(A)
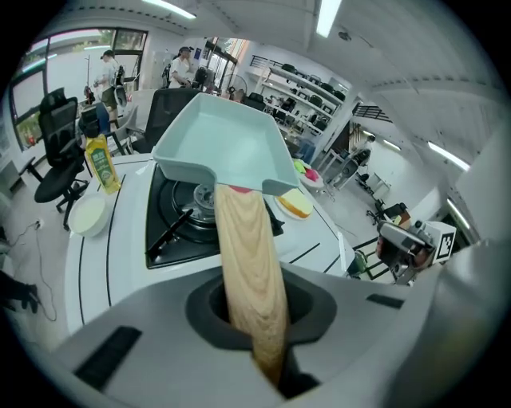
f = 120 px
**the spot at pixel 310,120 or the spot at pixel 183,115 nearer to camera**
the spot at pixel 183,115

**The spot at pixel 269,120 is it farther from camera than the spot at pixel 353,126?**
no

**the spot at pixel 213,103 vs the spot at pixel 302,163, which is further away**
the spot at pixel 302,163

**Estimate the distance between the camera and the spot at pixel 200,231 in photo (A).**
16.1 cm

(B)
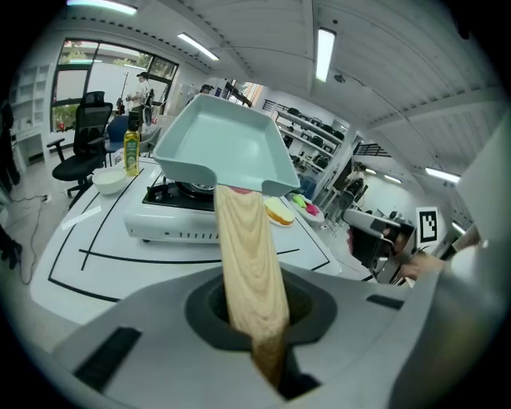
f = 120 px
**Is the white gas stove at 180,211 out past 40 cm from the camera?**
no

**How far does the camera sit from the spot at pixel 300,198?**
233.9 cm

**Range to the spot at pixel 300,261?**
31.6 cm

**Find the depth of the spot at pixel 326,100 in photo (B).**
232.3 cm

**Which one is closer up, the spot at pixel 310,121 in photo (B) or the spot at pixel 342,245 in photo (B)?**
the spot at pixel 342,245 in photo (B)

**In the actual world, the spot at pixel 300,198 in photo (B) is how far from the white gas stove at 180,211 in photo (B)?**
238.7 cm

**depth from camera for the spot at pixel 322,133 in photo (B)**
254.1 cm

